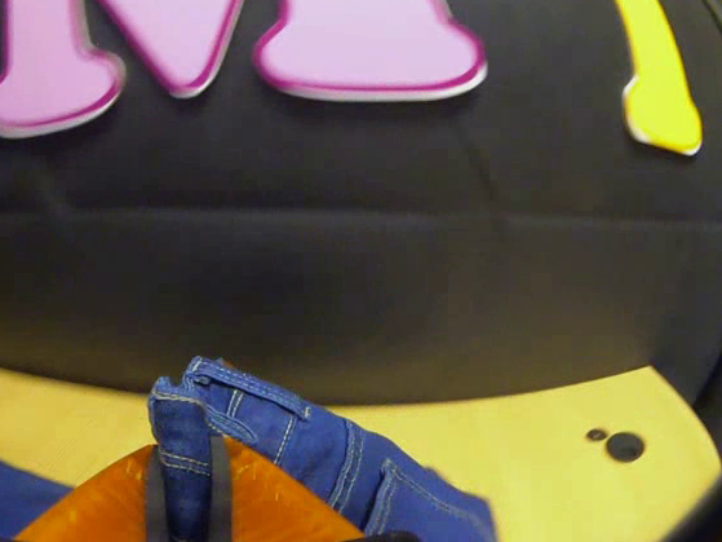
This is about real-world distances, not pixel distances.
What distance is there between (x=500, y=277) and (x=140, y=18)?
355 millimetres

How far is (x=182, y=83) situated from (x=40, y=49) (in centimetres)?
12.0

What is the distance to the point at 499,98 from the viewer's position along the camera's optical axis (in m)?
0.27

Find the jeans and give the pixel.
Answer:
[257,436]

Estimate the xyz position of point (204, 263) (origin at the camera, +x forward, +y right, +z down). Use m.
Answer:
(0.302, -0.120, -0.007)

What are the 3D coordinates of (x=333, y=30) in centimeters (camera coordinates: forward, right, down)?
(23.6, -0.1, -17.7)

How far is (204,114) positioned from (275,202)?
0.09m

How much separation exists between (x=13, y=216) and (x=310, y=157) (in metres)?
0.25

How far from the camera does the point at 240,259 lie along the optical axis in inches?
12.01

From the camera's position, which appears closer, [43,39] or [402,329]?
[43,39]

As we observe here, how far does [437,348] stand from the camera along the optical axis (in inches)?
15.11

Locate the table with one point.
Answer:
(554, 501)

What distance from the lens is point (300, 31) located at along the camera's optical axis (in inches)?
9.14

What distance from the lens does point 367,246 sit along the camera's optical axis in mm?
313

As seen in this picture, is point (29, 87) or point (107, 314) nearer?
point (29, 87)

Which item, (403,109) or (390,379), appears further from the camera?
(390,379)

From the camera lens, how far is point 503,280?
34.8cm

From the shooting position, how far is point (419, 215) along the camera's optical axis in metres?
0.31

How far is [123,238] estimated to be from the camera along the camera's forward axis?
0.915 feet
